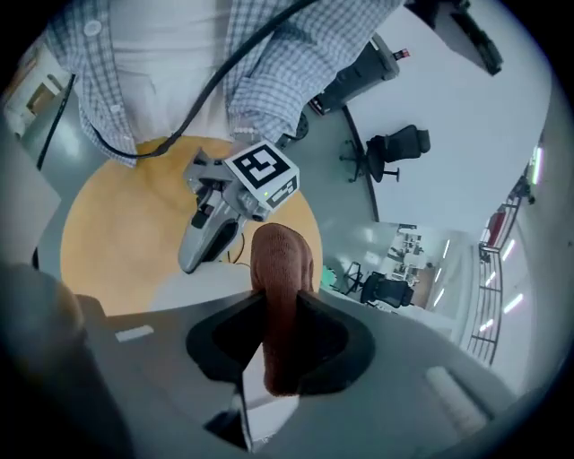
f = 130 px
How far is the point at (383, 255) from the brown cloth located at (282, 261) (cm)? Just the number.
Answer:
424.7
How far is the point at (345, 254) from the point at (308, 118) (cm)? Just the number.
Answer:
199.2
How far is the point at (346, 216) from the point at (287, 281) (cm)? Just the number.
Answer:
204.3
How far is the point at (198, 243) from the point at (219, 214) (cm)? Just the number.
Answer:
4.3
